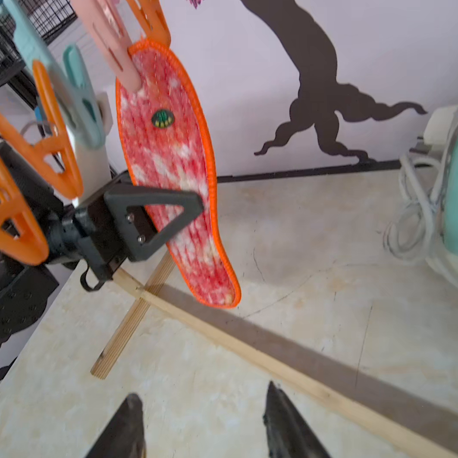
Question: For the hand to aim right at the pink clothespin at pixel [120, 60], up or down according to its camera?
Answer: Needs to go up.

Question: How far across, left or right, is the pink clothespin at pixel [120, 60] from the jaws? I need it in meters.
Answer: 0.055 meters left or so.

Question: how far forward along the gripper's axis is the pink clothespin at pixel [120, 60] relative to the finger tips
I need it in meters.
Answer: 0.151 meters ahead.

